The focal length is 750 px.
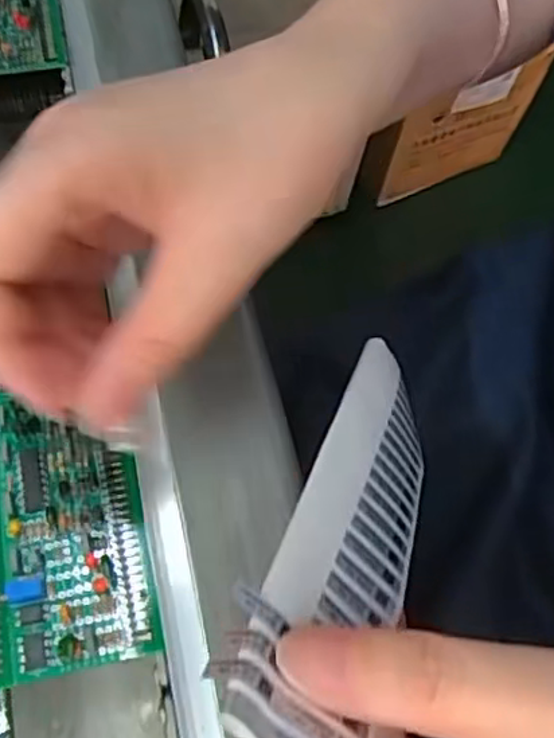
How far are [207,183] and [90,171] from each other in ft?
0.088

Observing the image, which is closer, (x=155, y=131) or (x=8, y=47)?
(x=155, y=131)

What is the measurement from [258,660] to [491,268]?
1.044 ft

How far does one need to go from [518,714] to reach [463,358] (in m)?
0.272

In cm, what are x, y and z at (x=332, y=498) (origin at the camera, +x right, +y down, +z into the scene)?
(1.3, 3.2, 19.5)

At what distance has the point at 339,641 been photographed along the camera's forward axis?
0.504 ft

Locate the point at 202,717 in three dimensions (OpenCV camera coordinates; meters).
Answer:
(-0.020, 0.089, 0.202)

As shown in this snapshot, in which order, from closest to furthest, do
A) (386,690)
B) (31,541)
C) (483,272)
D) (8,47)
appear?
1. (386,690)
2. (31,541)
3. (8,47)
4. (483,272)

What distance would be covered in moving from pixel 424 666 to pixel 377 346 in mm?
132

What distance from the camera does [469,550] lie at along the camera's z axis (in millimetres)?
359

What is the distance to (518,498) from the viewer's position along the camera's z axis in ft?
1.186

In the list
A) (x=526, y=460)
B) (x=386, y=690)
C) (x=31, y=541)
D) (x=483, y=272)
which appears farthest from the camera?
(x=483, y=272)

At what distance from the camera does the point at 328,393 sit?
40.8 cm

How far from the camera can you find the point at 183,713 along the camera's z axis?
0.674ft

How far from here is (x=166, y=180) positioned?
0.545 feet

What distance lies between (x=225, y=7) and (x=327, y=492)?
71.3cm

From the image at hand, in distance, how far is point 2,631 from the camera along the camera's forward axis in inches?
8.29

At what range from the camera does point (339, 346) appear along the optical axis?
41.8cm

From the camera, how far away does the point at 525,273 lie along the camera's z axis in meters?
0.410

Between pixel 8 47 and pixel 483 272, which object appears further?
pixel 483 272

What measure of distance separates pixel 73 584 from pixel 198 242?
109mm

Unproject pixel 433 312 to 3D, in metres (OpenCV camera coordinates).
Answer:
(0.084, -0.032, 0.417)
